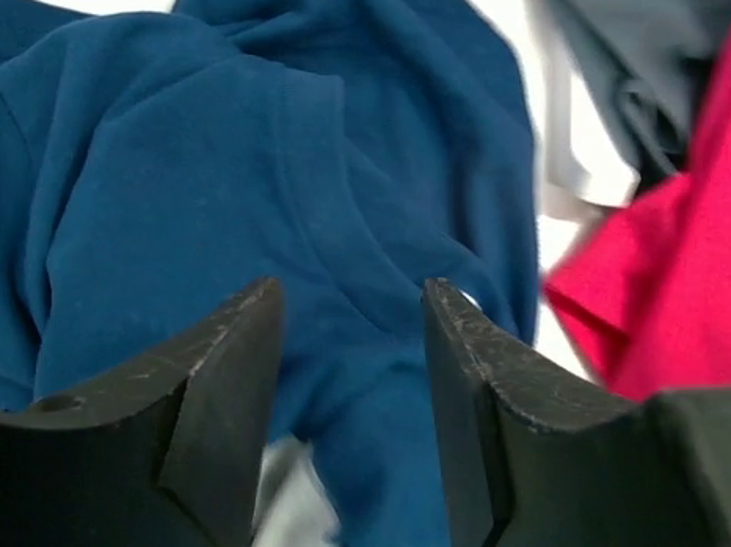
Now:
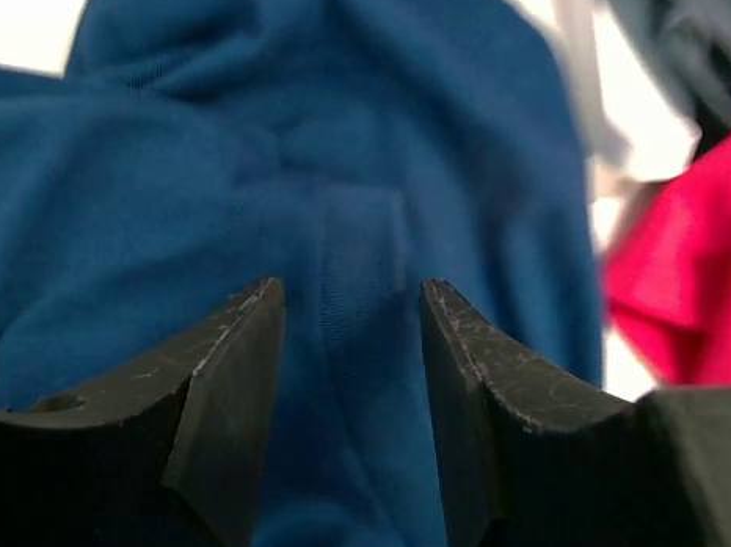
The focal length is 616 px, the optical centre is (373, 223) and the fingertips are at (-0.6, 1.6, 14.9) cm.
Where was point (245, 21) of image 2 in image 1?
[295, 4]
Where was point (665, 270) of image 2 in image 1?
[605, 282]
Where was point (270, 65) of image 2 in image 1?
[308, 36]
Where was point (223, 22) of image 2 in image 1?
[279, 5]
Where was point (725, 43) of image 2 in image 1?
[669, 116]
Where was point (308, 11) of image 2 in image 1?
[339, 1]
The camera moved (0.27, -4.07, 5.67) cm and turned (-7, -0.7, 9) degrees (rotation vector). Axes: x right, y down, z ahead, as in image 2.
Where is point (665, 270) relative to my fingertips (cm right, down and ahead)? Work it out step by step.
In image 1: (605, 282)
Lens distortion: small
Without the rotation = (605, 282) rotated by (7, 0.7, -9) degrees = (614, 169)
Disparity in y = 169 - 270 = -101 px
Pixels from centre = 169 - 223 = -54 px
Depth = (focal length · move down - pixels from centre · move ahead) / disparity = (616 · (-4.07) - (-54) · 5.67) / (-101) = (-2507.12 - (-306.18)) / (-101) = -2200.94 / (-101) = 21.8 cm
Right of the camera ≈ 10.5 cm
Down from the camera ≈ 1.7 cm
Offset = (right, down, depth) - fingertips = (10.5, 1.7, 21.8) - (-0.6, 1.6, 14.9) = (11.1, 0.1, 6.9) cm
Between the fingers? no
